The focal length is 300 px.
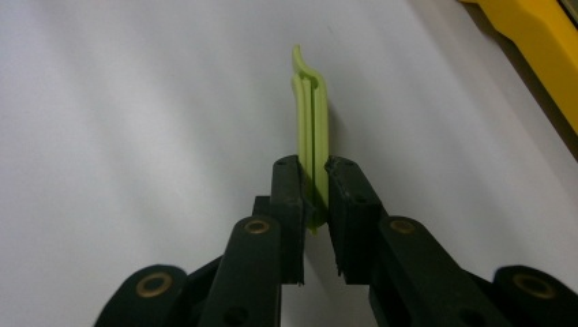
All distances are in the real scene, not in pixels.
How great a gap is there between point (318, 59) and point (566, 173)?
0.13 metres

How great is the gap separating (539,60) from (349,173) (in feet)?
0.37

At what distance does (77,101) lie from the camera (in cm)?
12.3

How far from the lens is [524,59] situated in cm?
14.5

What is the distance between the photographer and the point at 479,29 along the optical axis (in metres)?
0.15

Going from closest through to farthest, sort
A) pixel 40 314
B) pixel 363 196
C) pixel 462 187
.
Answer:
pixel 363 196 → pixel 40 314 → pixel 462 187

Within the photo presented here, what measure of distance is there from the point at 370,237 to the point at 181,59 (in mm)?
109

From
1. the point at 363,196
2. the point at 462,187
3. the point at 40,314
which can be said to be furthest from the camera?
the point at 462,187

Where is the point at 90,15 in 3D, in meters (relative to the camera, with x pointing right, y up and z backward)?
(-0.088, 0.065, -0.130)

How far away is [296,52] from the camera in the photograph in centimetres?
9.4

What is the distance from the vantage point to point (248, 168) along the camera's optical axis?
0.407 ft

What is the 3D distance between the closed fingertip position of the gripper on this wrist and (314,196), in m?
0.03

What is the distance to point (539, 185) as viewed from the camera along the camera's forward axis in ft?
0.44

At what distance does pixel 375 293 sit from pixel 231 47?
114 mm

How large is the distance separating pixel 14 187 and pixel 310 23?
14.1 centimetres

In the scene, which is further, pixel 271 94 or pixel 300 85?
pixel 271 94

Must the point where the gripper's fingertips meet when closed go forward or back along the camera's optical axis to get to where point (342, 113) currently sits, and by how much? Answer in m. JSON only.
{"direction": "forward", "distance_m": 0.020}

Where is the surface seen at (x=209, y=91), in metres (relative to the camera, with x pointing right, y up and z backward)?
(-0.034, 0.031, -0.129)

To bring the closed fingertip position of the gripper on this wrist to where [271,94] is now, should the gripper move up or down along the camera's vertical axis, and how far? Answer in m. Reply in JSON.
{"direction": "up", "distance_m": 0.037}

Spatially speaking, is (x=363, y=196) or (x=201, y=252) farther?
(x=201, y=252)

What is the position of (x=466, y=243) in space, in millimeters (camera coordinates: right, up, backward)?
(77, -34, -127)

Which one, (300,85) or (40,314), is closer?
(300,85)

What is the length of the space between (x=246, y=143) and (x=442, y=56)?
103mm

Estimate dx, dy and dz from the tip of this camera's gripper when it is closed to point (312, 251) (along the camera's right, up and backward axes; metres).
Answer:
(0.001, -0.029, -0.007)

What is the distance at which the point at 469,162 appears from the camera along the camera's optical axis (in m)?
0.13

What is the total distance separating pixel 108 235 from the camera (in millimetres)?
115

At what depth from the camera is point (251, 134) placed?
12.7 cm
